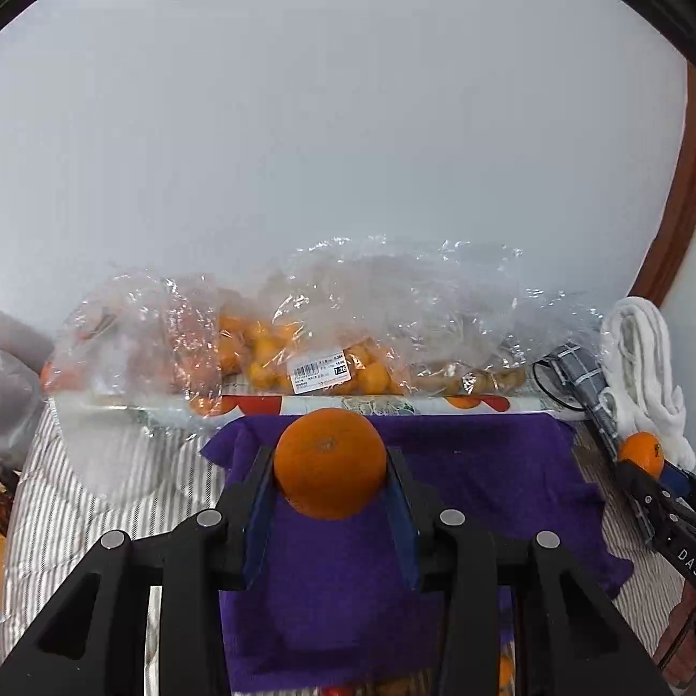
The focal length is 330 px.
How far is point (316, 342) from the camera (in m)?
0.323
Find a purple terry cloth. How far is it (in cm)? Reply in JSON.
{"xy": [330, 612], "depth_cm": 19.0}
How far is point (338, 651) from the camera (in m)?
0.168
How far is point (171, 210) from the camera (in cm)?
28.0
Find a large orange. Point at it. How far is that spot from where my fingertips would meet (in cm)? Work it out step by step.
Where the fingertips would meet: pixel (329, 458), depth ≈ 13.1 cm
Large orange: pixel (330, 455), depth ≈ 9.9 cm
Ahead = object depth − fingertip depth = 9.9 − 13.1 = -3.2 cm
Right of the fingertips ≈ 0.0 cm
Down from the fingertips ≈ -0.9 cm
Distance = √(ahead² + right² + down²) = √((-3.2)² + 0.0² + (-0.9)²) = 3.3 cm
